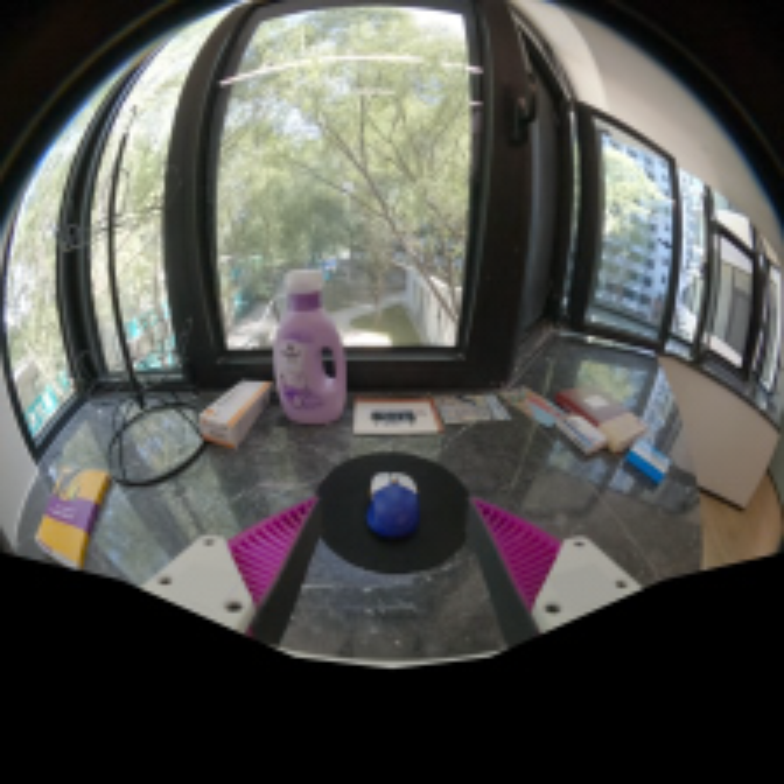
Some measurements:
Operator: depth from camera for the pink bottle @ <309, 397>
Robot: It's 522 mm away.
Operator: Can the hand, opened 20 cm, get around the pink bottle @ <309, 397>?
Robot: Yes.
